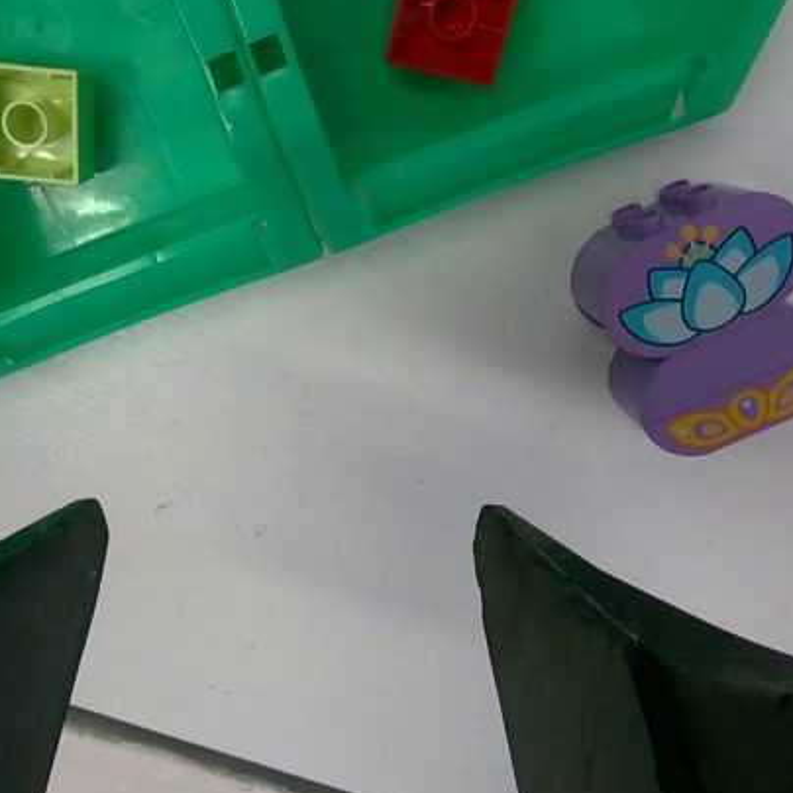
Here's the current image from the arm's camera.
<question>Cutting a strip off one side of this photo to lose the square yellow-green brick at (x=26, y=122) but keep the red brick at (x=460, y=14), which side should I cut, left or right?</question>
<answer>Left</answer>
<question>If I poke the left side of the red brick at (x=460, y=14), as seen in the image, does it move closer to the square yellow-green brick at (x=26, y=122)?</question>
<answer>No</answer>
